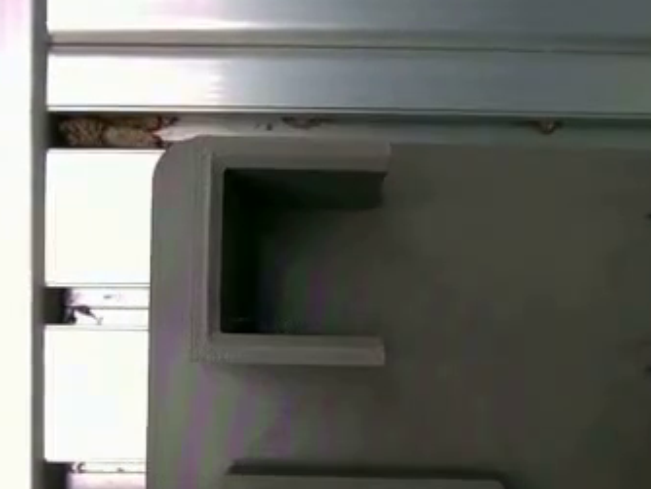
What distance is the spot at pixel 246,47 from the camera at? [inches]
7.1
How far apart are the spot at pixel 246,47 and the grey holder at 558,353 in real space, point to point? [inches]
3.8
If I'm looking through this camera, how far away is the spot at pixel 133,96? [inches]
7.1
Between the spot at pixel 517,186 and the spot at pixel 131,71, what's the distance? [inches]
3.6
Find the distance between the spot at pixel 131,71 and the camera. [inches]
7.1
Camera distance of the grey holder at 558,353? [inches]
6.6
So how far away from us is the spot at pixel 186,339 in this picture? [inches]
6.6
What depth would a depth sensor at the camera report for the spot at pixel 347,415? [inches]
6.5
